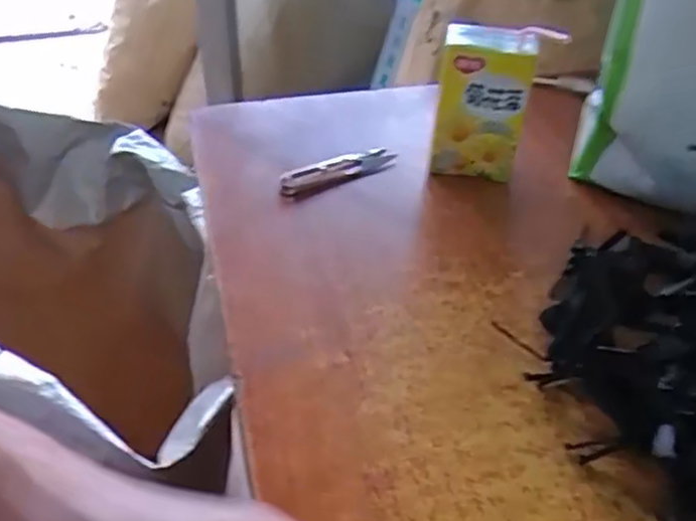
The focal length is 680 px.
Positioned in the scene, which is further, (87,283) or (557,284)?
(87,283)

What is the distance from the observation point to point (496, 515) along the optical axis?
33.9 cm

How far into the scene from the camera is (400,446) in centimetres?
36.5

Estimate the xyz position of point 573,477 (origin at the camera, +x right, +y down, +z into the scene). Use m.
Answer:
(0.115, 0.111, 0.355)

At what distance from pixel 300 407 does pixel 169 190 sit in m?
0.276

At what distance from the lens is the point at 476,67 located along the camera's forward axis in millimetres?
491

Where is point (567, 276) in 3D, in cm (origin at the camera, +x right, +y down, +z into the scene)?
(14.4, 1.0, 45.8)

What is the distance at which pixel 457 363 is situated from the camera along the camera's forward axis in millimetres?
407

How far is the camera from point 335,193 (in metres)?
0.527

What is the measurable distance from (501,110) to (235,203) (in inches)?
8.37

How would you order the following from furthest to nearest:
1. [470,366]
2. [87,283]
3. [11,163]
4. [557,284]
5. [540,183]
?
1. [87,283]
2. [11,163]
3. [540,183]
4. [557,284]
5. [470,366]

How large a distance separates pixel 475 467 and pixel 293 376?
11.3 centimetres

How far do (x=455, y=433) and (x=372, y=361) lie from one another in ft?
0.213

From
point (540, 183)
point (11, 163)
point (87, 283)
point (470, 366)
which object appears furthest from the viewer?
point (87, 283)

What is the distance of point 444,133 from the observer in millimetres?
533

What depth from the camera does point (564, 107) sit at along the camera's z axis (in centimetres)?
63.1

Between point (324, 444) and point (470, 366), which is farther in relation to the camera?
point (470, 366)

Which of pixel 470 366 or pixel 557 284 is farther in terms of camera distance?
pixel 557 284

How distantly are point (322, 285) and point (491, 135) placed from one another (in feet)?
0.581

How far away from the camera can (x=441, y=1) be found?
0.841 meters

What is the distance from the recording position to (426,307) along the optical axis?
1.437ft

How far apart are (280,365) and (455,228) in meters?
0.176

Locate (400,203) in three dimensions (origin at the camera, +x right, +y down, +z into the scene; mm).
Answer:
(39, -43, 518)
